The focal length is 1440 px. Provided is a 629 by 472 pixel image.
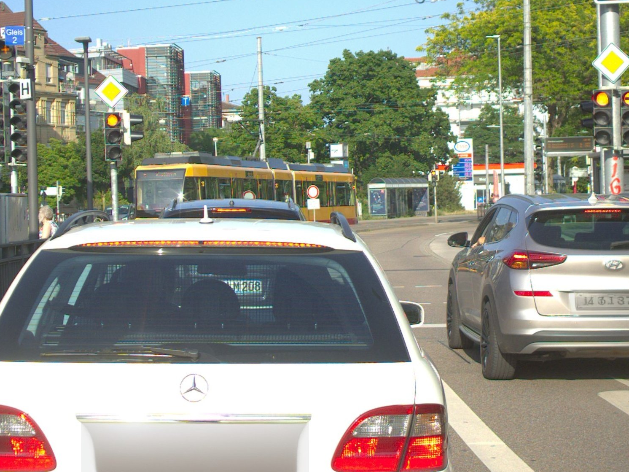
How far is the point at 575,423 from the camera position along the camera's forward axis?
1039 centimetres

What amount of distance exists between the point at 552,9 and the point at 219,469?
69709mm

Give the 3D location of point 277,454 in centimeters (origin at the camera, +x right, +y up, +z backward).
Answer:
(-12, -69, -460)

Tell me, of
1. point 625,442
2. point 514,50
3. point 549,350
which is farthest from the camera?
point 514,50

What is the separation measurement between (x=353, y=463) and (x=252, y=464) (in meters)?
0.32

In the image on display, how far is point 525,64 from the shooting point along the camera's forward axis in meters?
70.4

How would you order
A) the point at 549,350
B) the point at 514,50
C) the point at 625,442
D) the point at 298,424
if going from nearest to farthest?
the point at 298,424
the point at 625,442
the point at 549,350
the point at 514,50

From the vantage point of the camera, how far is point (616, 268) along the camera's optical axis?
12267 millimetres

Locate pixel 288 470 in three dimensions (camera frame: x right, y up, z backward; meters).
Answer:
(-0.09, -0.75, -4.63)

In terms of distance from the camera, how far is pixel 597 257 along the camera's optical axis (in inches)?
469

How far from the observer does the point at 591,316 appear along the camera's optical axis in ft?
39.1

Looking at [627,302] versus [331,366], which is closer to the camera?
[331,366]

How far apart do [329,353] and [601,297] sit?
7.70 m

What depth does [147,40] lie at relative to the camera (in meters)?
24.1

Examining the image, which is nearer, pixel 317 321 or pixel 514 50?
pixel 317 321

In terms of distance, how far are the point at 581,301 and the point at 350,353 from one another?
7.62 m

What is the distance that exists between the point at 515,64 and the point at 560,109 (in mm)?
5740

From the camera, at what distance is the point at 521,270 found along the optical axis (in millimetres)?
12110

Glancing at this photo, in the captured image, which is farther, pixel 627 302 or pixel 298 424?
pixel 627 302

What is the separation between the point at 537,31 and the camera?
2682 inches

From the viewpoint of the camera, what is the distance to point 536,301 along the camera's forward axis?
40.0 ft

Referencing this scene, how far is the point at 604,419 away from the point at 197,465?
6.59 meters

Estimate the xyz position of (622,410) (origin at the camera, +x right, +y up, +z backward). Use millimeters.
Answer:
(2344, -1317, -11035)
